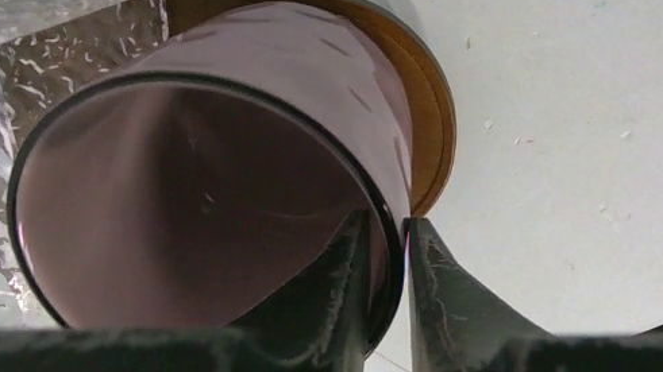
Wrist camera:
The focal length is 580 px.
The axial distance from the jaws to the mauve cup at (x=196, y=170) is 4 cm.
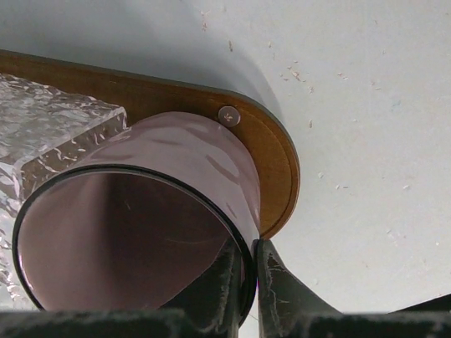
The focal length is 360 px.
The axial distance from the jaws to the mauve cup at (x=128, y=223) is 3 cm.
